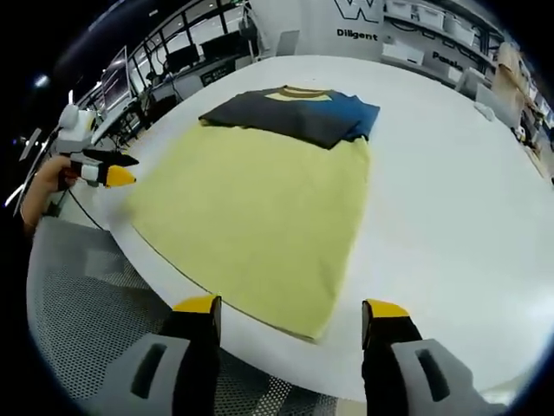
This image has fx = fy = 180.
Q1. distance camera the garment at (294, 113)
Report lengths in centimeters. Leave out the unit.
A1. 29

Q2. From the camera's point of view, which is nearer: the template at (250, 208) or the point at (304, 322)?
A2. point at (304, 322)

Q3. Depth reading at the point at (148, 168)? Report lengths in centimeters. Leave out the unit.
A3. 30

Q4. I'd like to know the distance between the point at (361, 239) and the point at (148, 168). Report lengths in centimeters. Leave out the unit.
A4. 39

Q5. Tell me the distance from the viewpoint to the point at (148, 238). Report lengths in centimeters. Leave out the unit.
A5. 20

Q6. Work out whether the point at (246, 217) or the point at (361, 239) is the more distant one.
A6. point at (246, 217)

